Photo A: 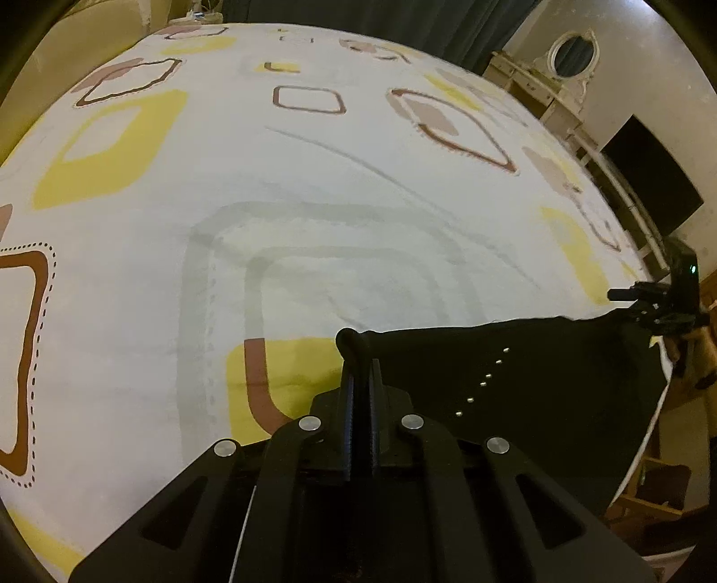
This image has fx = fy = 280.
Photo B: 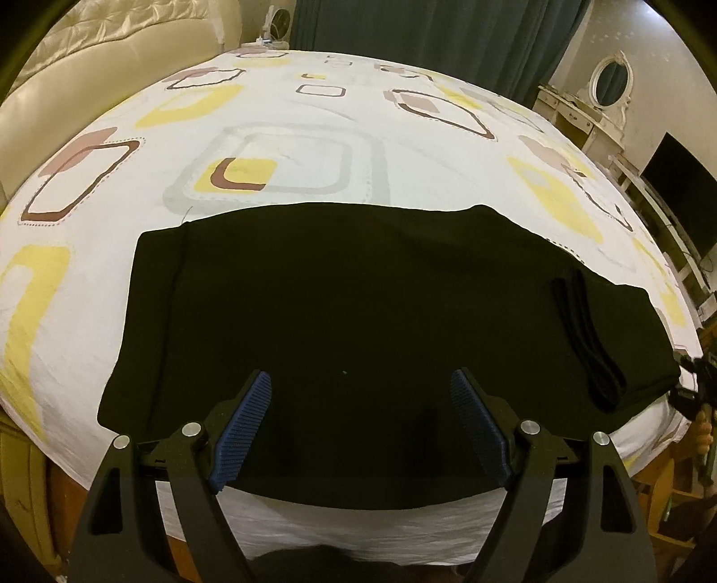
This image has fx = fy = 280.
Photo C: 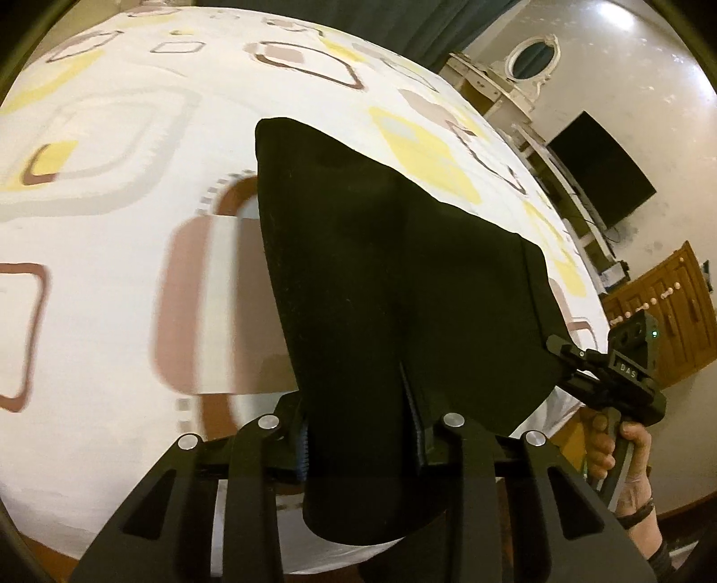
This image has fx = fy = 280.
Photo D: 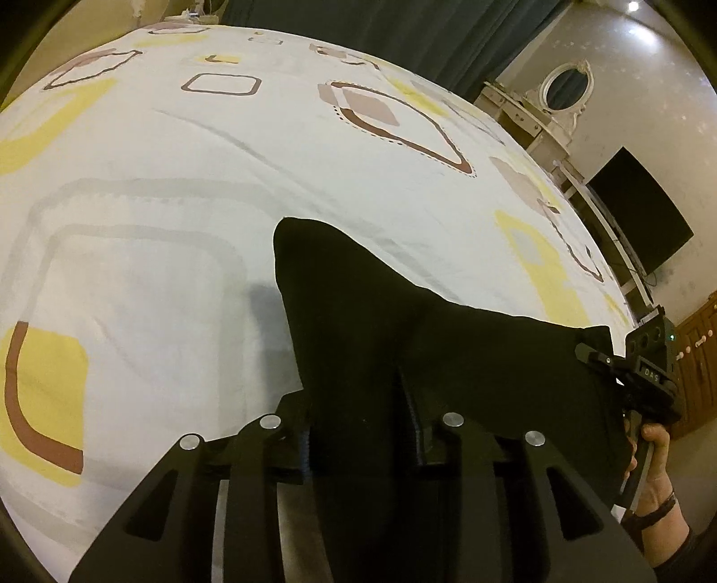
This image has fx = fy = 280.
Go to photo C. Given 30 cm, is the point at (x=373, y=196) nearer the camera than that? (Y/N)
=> Y
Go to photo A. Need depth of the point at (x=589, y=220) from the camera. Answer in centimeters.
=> Around 50.8 cm.
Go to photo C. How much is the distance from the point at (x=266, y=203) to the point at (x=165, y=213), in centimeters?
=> Best guess: 9.1 cm.
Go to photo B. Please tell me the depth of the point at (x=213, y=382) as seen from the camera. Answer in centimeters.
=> It's 13.0 cm away.
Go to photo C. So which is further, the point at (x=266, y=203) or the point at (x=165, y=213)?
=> The point at (x=165, y=213) is the more distant one.
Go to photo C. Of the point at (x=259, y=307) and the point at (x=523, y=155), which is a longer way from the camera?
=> The point at (x=523, y=155) is the more distant one.
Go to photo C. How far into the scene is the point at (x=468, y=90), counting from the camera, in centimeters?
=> That's 195.3 cm.
